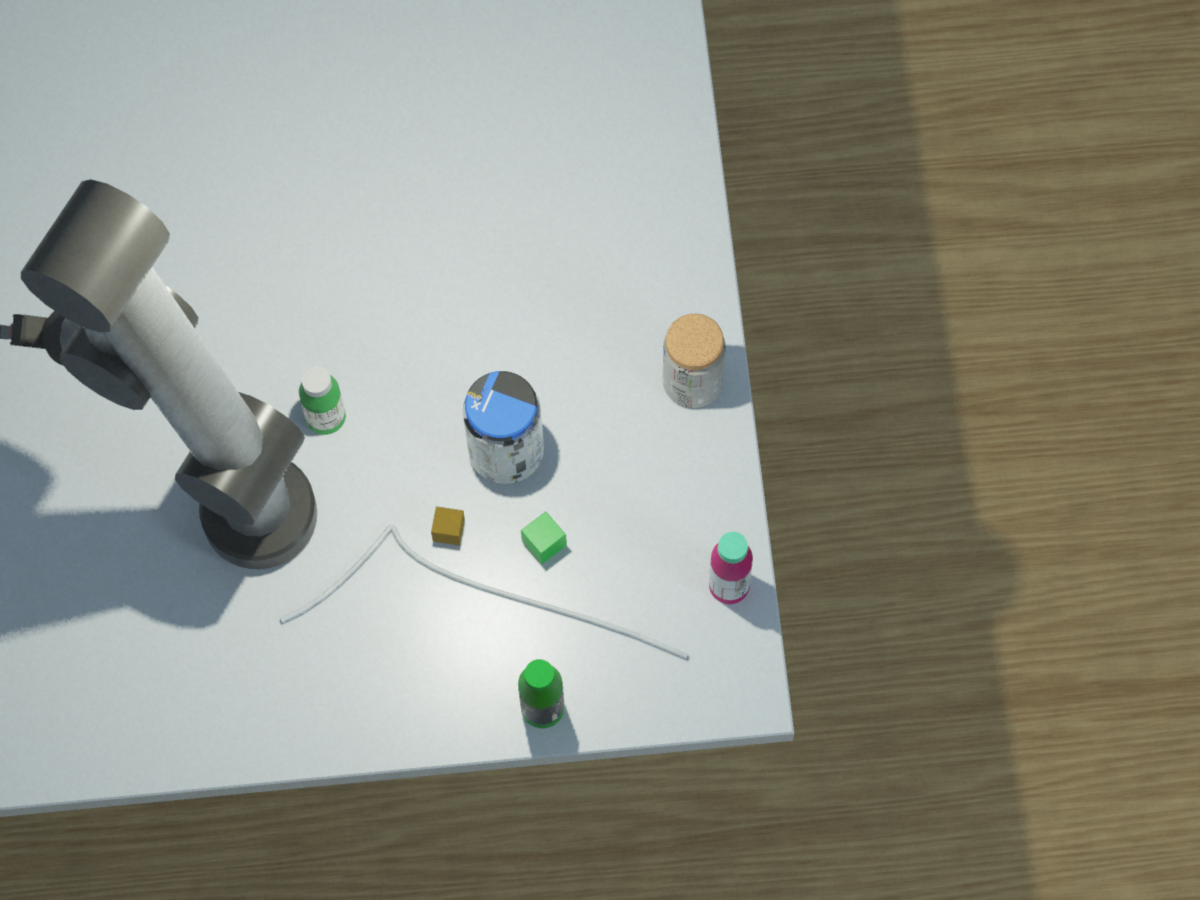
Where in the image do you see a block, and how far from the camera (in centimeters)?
(543,537), 297.4 centimeters

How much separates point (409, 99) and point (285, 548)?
56.8 cm

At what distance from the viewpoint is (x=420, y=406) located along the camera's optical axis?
3.068m

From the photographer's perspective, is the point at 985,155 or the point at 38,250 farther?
the point at 985,155

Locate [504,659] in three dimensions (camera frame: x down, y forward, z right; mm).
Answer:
(220, 2960, -100)

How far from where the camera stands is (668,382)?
3028 mm

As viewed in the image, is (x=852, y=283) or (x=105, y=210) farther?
(x=852, y=283)

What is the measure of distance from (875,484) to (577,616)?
1.031 m

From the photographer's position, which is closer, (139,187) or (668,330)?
(668,330)

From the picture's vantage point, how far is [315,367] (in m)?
2.976

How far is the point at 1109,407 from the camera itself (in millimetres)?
3948

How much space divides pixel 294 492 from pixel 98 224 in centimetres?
57.5

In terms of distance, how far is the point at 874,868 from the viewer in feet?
12.167

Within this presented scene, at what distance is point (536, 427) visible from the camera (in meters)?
2.939

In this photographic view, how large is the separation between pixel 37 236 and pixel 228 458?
506mm

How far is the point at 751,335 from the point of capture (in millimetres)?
3996

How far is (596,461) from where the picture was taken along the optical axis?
3.042m

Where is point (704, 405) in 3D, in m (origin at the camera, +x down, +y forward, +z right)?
(-0.048, 3.057, 0.113)
